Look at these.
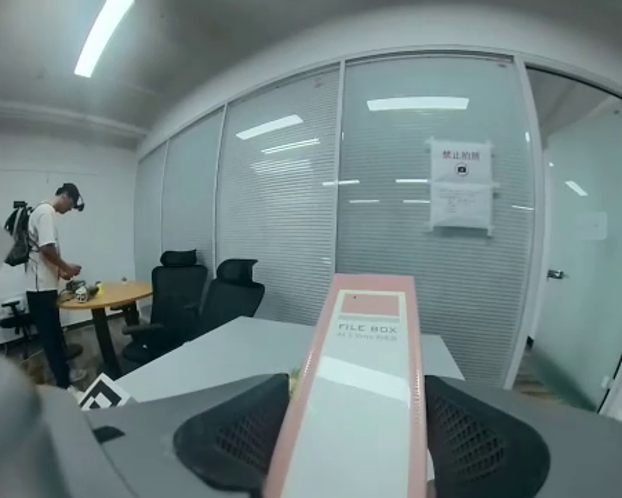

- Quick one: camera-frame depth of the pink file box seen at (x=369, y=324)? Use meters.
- 0.10m.
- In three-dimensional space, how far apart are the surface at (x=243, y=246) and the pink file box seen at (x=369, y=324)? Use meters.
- 1.61m.
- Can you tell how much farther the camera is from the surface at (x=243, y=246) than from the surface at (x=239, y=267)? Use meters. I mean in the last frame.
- 0.27m.
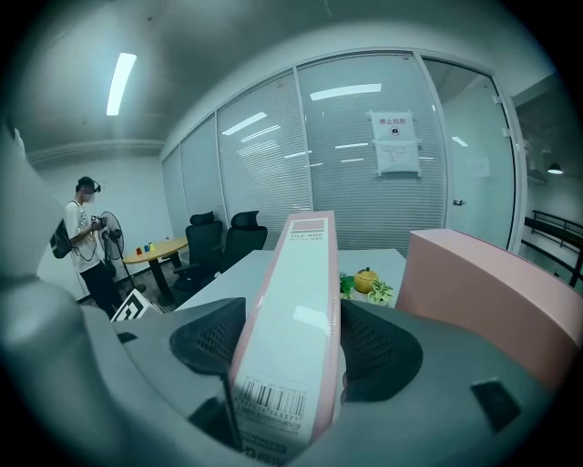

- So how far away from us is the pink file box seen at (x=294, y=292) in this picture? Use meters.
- 0.09m.
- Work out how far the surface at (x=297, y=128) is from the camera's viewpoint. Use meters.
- 1.01m.
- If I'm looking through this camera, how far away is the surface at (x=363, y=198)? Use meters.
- 0.97m.
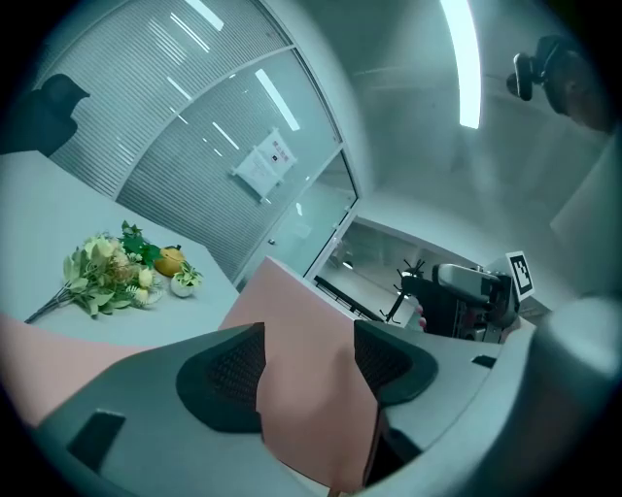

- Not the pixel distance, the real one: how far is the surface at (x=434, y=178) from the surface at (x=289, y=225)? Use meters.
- 2.47m.
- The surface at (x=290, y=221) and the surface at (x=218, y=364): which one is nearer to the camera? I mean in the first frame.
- The surface at (x=218, y=364).
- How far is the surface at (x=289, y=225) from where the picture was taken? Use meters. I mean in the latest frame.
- 2.32m.
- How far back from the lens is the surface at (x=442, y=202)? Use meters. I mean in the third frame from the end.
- 0.93m.
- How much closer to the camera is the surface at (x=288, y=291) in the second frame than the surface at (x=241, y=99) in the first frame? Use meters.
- 1.56m.
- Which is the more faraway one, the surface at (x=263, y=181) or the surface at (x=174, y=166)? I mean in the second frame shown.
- The surface at (x=174, y=166).
